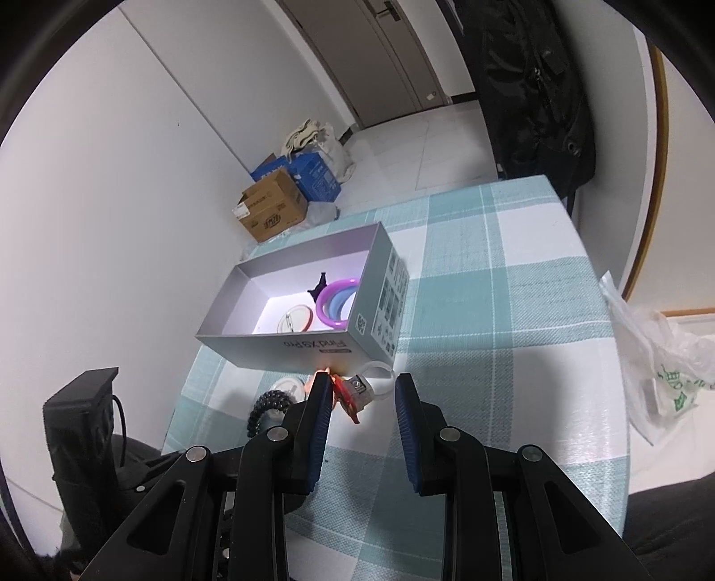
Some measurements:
range to point (x=508, y=330) (inches): 6.6
depth reading for point (x=383, y=491) (inches): 5.5
measured distance point (x=244, y=143) to point (x=581, y=264) (inches): 60.8
point (x=244, y=143) vs point (x=144, y=258) farther: point (x=244, y=143)
range delta point (x=462, y=197) minus point (x=286, y=406) (inches): 3.3
point (x=581, y=264) observed depth (inches): 6.3
range point (x=508, y=330) to point (x=462, y=197) (inches): 7.0
